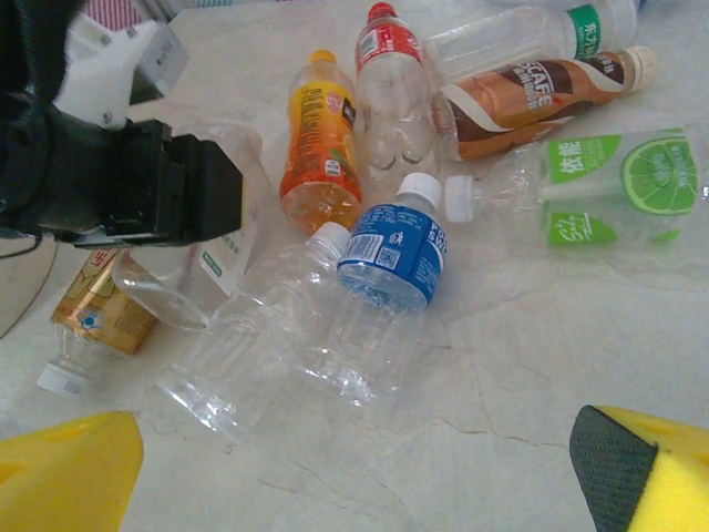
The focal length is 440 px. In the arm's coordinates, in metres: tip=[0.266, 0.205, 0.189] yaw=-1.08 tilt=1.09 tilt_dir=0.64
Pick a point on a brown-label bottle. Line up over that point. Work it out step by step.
Brown-label bottle: at (521, 94)
Where the gripper would land: (448, 515)
Error right in the image ≈ 0.092 m
Error up in the image ≈ 0.253 m
Image right, in the arm's axes = (cos(yaw), sin(yaw)) = (cos(-1.08), sin(-1.08)) = (0.471, -0.882)
Image up, in the arm's axes = (-sin(yaw), cos(yaw)) = (0.882, 0.471)
Move = error right × image right + error up × image up = 0.092 × (0.471, -0.882) + 0.253 × (0.882, 0.471) = (0.266, 0.038) m
Target = tip + move = (0.266, 0.205) + (0.266, 0.038) = (0.532, 0.243) m
Length of the move = √(0.266² + 0.038²) = 0.269 m
Lined up already (within 0.02 m)? 0.269 ≥ 0.02, so no
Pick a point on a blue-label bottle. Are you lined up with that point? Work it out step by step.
Blue-label bottle: at (393, 249)
Where the gripper would land: (448, 515)
Error right in the image ≈ -0.008 m
Error up in the image ≈ 0.134 m
Image right, in the arm's axes = (cos(yaw), sin(yaw)) = (cos(-1.08), sin(-1.08)) = (0.471, -0.882)
Image up, in the arm's axes = (-sin(yaw), cos(yaw)) = (0.882, 0.471)
Move = error right × image right + error up × image up = -0.008 × (0.471, -0.882) + 0.134 × (0.882, 0.471) = (0.114, 0.070) m
Target = tip + move = (0.266, 0.205) + (0.114, 0.070) = (0.380, 0.275) m
Length of the move = √(0.114² + 0.070²) = 0.134 m
Lined up (within 0.02 m)? 0.134 ≥ 0.02, so no
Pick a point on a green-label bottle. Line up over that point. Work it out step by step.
Green-label bottle: at (620, 177)
Where the gripper would land: (448, 515)
Error right in the image ≈ 0.125 m
Error up in the image ≈ 0.158 m
Image right, in the arm's axes = (cos(yaw), sin(yaw)) = (cos(-1.08), sin(-1.08)) = (0.471, -0.882)
Image up, in the arm's axes = (-sin(yaw), cos(yaw)) = (0.882, 0.471)
Move = error right × image right + error up × image up = 0.125 × (0.471, -0.882) + 0.158 × (0.882, 0.471) = (0.198, -0.036) m
Target = tip + move = (0.266, 0.205) + (0.198, -0.036) = (0.464, 0.169) m
Length of the move = √(0.198² + (-0.036)²) = 0.201 m
Lined up already (within 0.02 m)? 0.201 ≥ 0.02, so no
